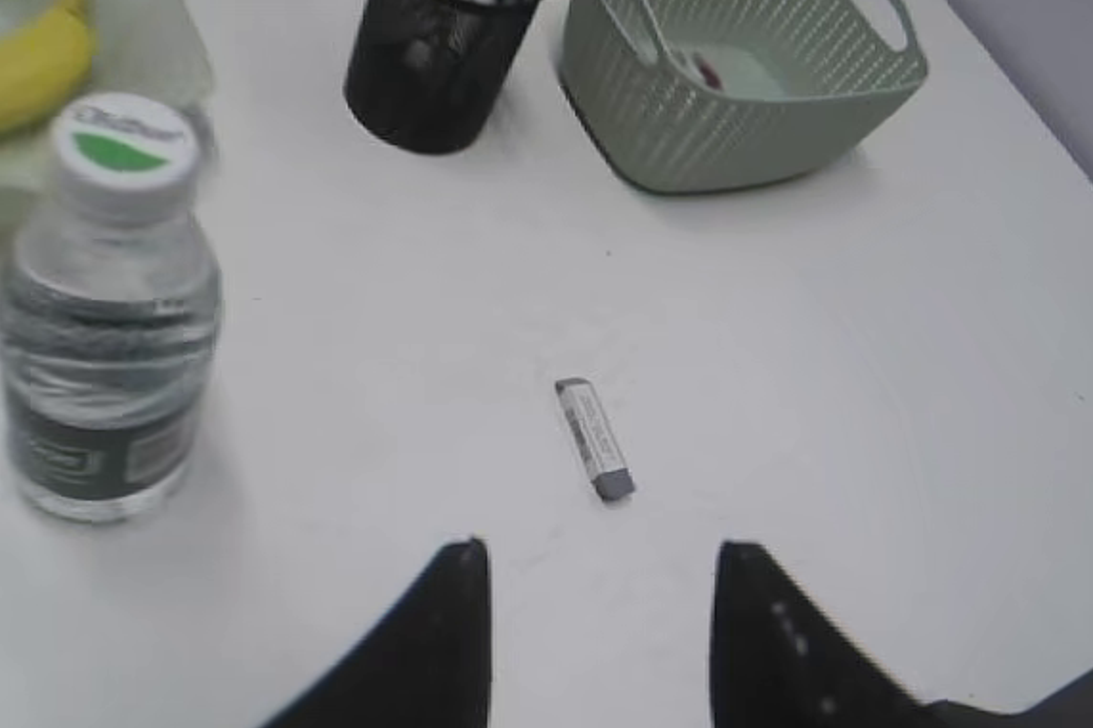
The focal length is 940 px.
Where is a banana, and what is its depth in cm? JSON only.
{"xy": [27, 71], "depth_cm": 38.8}
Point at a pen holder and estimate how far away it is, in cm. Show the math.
Position in the image: (438, 42)
Edges: (365, 7), (506, 73)
Apparent size = √((506 - 365)² + (73 - 7)²) = 156 px
True size ≈ 7.3 cm
Distance = focal length × true size / apparent size = 940 × 7.3 / 156 = 44.0 cm
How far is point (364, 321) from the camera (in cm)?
42.3
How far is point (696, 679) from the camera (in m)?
0.394
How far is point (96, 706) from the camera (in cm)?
30.3
